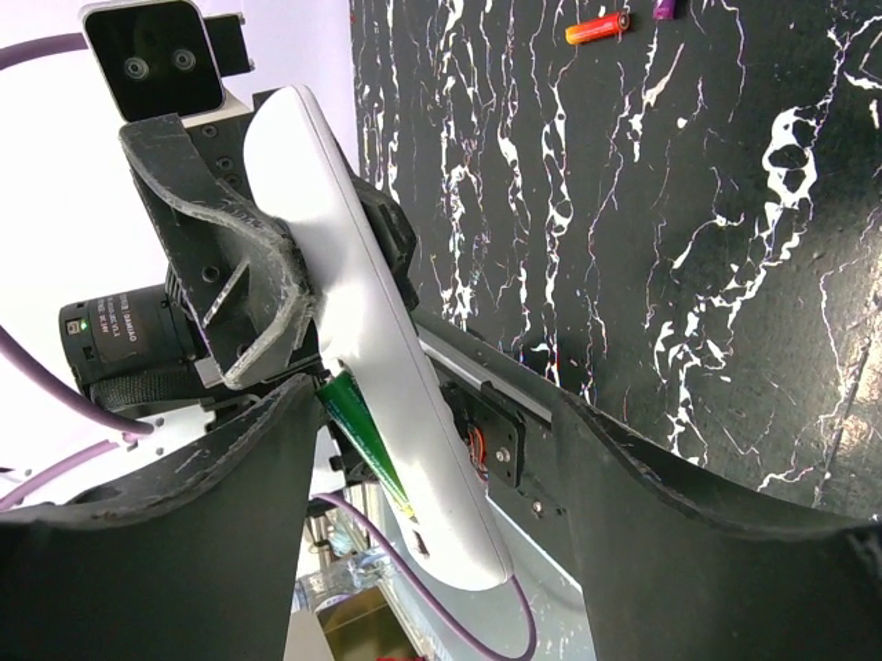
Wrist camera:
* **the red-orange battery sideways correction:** 9.8 cm right
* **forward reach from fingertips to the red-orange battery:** 25.1 cm
